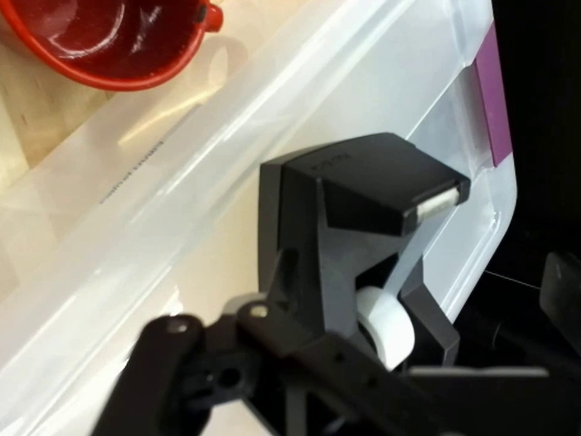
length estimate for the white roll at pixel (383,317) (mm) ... 35
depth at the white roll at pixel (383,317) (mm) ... 180
